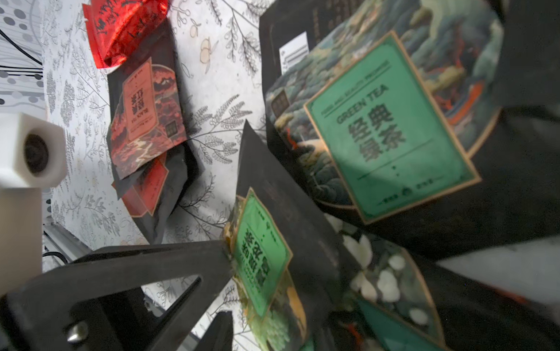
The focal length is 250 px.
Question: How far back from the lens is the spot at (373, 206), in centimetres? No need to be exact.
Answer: 9 centimetres

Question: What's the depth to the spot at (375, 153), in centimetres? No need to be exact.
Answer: 9 centimetres

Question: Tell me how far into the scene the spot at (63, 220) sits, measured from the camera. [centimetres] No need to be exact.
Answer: 40 centimetres

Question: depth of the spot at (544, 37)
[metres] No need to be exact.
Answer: 0.06 metres

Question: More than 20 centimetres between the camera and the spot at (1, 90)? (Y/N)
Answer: Y

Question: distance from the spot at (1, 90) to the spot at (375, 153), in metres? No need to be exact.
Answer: 0.64 metres

